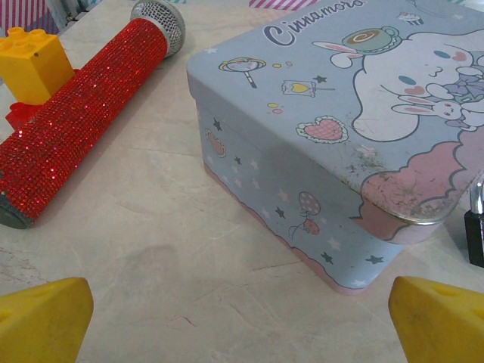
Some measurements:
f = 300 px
Suppose the picture is spun 180°: on which side of the red glitter microphone does the padlock land, right or left?

left

Does nudging the red glitter microphone on its right side, as the camera sees it, move it farther or closer, relative to the padlock?

farther

Suppose the photo is turned upside down. Does the padlock end up nearer the top than the red glitter microphone?

yes

To move the tin seen at 340,113 farther from the middle of the picture, which way would it have to go, left or right?

right

